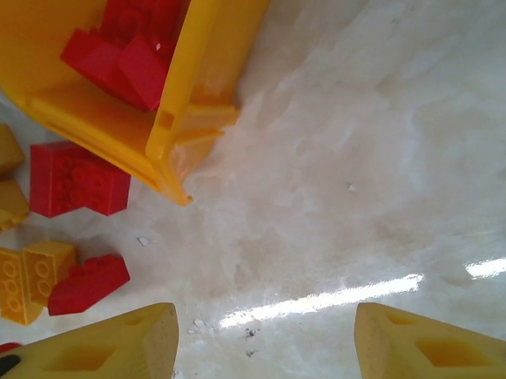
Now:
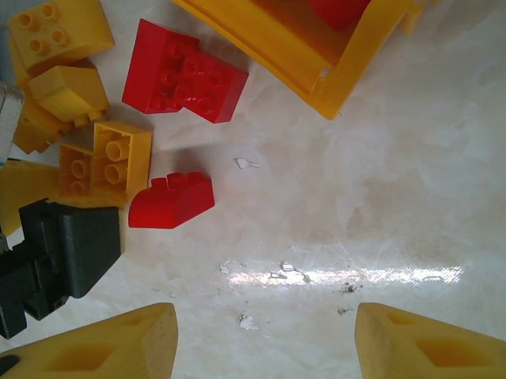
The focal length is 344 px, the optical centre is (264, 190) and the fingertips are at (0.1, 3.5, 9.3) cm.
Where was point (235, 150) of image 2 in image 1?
[136, 231]
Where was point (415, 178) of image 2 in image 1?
[273, 234]
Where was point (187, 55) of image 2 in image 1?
[74, 166]
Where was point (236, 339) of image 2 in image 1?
out of view
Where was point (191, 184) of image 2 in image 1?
[104, 265]
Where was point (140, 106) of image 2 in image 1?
[44, 212]
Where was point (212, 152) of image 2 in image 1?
[119, 235]
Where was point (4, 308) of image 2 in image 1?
out of view
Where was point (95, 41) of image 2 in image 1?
[6, 160]
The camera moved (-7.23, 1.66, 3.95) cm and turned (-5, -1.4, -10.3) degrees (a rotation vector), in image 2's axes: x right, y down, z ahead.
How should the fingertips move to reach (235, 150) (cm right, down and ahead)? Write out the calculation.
Same point in image 1: (136, 231)
Lens distortion: small
Corrected for the turn = (136, 231) rotated by (5, 1.4, 10.3) degrees = (143, 178)
Shift in x = 143 - 235 = -92 px
Pixels from centre = 143 - 264 = -121 px
Depth = (focal length * move right - pixels from centre * move ahead) / shift = (344 * (-7.23) - (-121) * 3.95) / (-92) = (-2487.12 - (-477.95)) / (-92) = -2009.17 / (-92) = 21.8 cm
Right of the camera = (x - centre x) * depth / focal length = (235 - 264) * 21.8 / 344 = -1.8 cm
Down from the camera = (y - centre y) * depth / focal length = (150 - 190) * 21.8 / 344 = -2.5 cm
From the fingertips = (right, down, depth) - fingertips = (-1.8, -2.5, 21.8) - (0.1, 3.5, 9.3) = (-1.9, -6.0, 12.5) cm
Between the fingers? no
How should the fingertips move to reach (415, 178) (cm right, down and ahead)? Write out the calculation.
Same point in image 1: (273, 234)
Lens distortion: small
Corrected for the turn = (273, 234) rotated by (5, 1.4, 10.3) degrees = (276, 206)
Shift in x = 276 - 415 = -139 px
Pixels from centre = 276 - 264 = 12 px
Depth = (focal length * move right - pixels from centre * move ahead) / shift = (344 * (-7.23) - 12 * 3.95) / (-139) = (-2487.12 - 47.4) / (-139) = -2534.52 / (-139) = 18.2 cm
Right of the camera = (x - centre x) * depth / focal length = (415 - 264) * 18.2 / 344 = 8.0 cm
Down from the camera = (y - centre y) * depth / focal length = (178 - 190) * 18.2 / 344 = -0.6 cm
From the fingertips = (right, down, depth) - fingertips = (8.0, -0.6, 18.2) - (0.1, 3.5, 9.3) = (7.9, -4.1, 8.9) cm
Between the fingers? no
